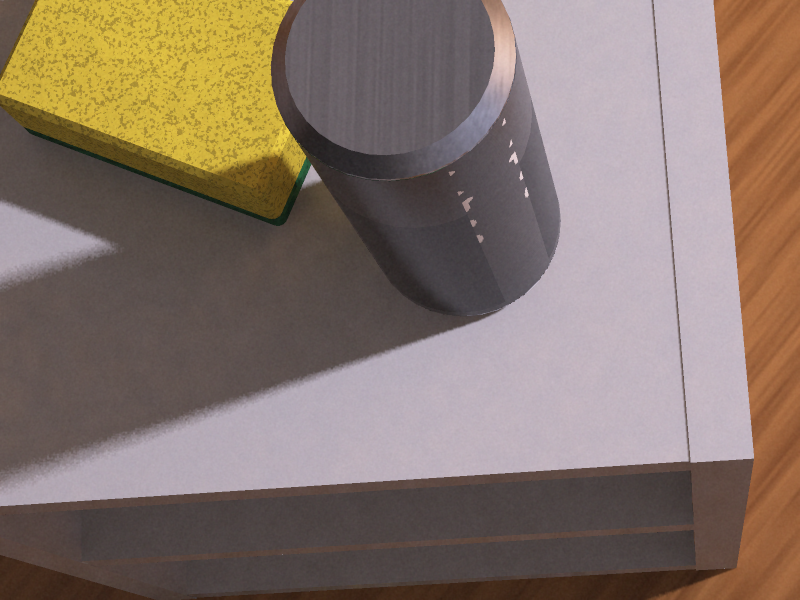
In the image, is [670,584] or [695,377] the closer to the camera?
[695,377]

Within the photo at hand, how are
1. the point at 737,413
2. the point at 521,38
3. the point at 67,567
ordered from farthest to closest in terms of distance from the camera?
the point at 67,567 → the point at 521,38 → the point at 737,413

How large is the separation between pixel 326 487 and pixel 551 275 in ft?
0.281

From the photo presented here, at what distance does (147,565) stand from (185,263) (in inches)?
9.50

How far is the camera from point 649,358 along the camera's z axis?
503mm

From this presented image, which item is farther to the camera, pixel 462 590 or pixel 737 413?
pixel 462 590

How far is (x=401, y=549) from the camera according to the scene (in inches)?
30.81

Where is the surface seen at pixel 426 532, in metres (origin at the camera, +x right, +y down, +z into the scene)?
(0.009, 0.080, 0.642)

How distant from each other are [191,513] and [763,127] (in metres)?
0.322

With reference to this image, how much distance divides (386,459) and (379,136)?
143 mm

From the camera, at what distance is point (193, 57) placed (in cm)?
51.1

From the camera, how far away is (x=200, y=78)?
50.9 cm

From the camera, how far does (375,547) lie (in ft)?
2.150

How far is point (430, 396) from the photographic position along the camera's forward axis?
510 millimetres

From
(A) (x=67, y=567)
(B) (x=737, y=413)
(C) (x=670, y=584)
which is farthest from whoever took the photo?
(C) (x=670, y=584)

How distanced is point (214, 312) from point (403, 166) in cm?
15.2

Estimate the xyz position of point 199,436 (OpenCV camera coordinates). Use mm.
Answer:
(-56, 38, 518)

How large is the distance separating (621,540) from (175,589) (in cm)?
18.7

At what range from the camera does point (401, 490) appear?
0.647 meters

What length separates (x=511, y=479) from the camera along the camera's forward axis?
513 mm

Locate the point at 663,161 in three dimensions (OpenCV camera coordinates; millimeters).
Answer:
(73, -38, 515)

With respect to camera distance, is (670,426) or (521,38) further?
(521,38)

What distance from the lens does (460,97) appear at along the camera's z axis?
15.22 inches
